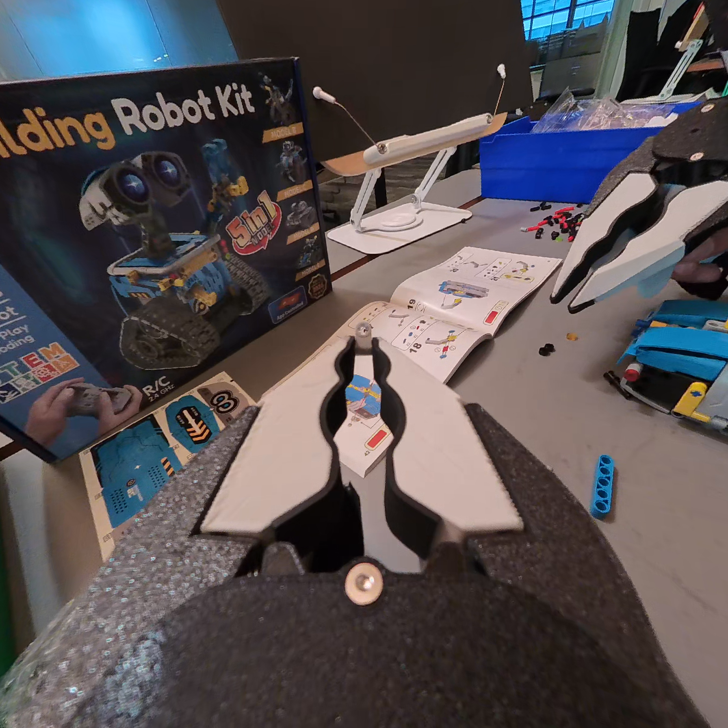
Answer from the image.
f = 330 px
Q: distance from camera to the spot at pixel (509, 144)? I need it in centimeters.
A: Roughly 56.1cm.
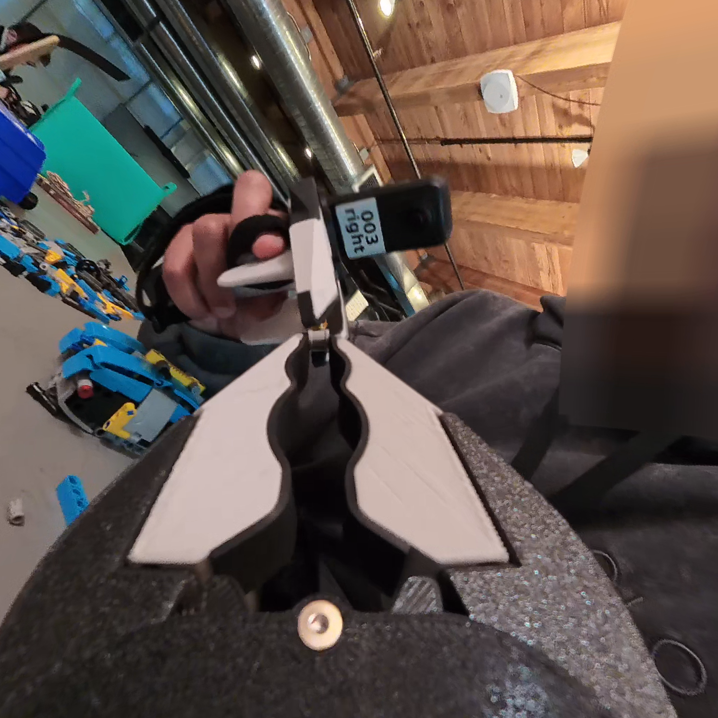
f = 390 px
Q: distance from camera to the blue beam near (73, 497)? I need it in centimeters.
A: Roughly 17.4cm.
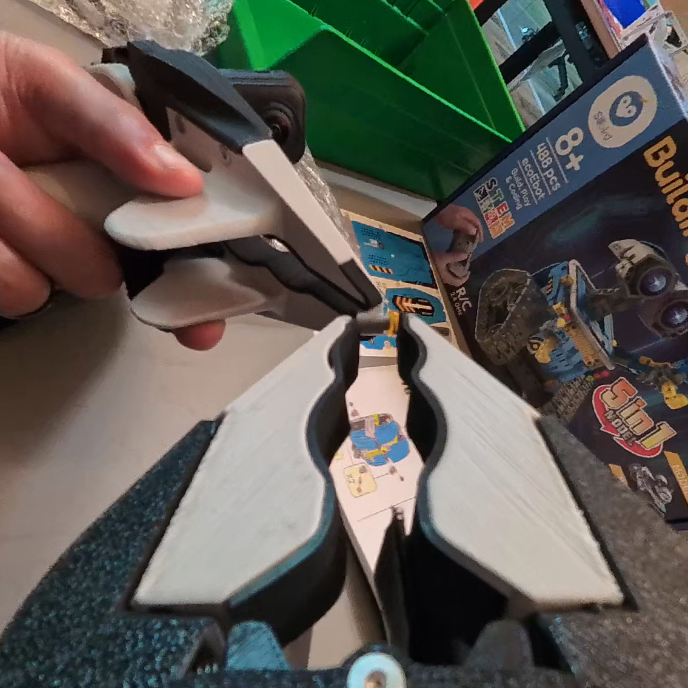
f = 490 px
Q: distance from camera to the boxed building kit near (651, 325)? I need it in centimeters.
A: Roughly 32.9cm.
